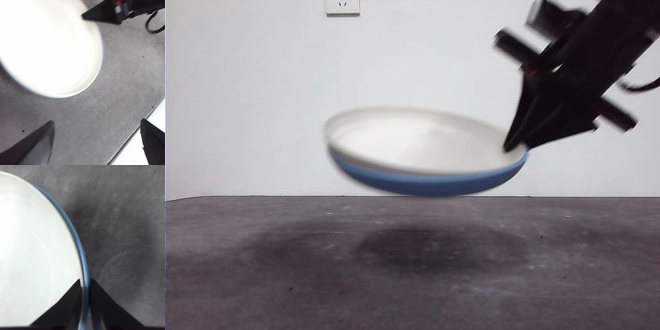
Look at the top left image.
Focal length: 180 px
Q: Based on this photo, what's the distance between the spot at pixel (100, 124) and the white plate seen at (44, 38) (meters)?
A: 0.214 meters
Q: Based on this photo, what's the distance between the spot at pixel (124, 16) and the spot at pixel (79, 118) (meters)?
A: 0.226 meters
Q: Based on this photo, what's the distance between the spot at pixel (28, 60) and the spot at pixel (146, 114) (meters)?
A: 0.309 meters
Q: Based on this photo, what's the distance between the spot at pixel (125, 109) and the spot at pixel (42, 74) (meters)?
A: 0.218 meters
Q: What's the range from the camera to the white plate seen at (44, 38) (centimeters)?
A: 34.5 centimeters
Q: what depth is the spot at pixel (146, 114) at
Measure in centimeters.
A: 46.0 centimeters
